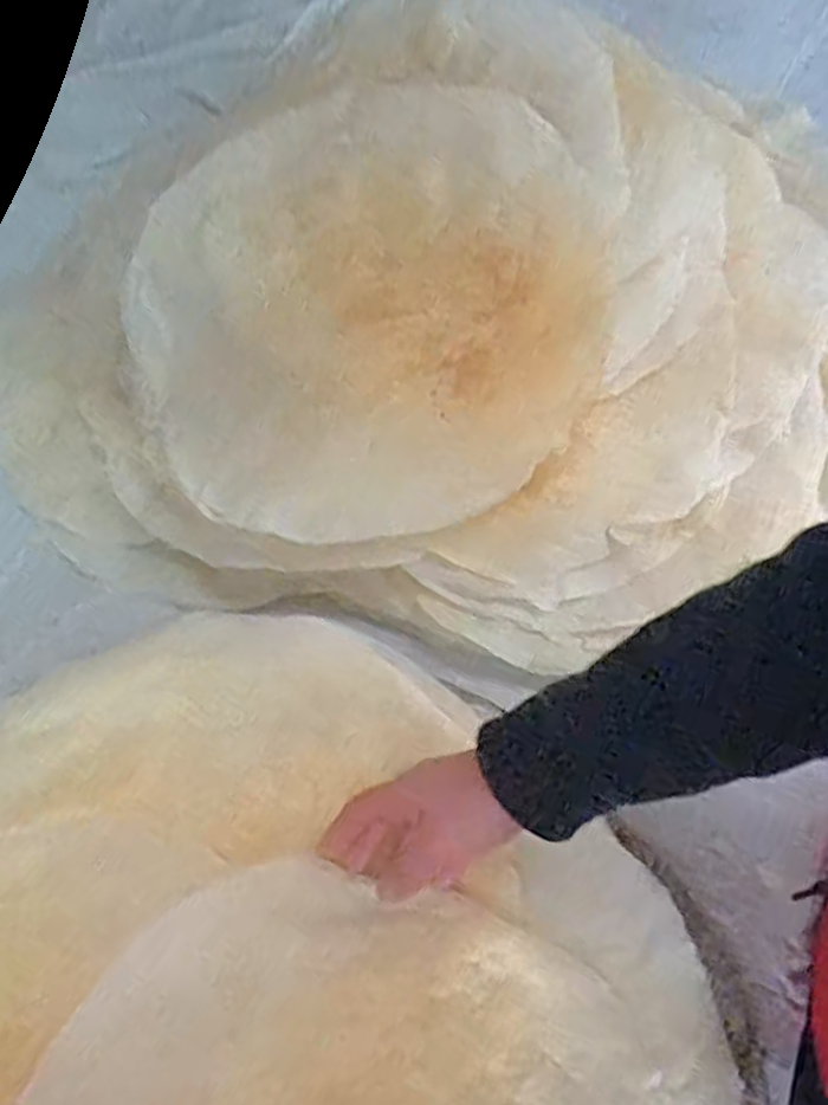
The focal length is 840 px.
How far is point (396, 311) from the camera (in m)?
0.579
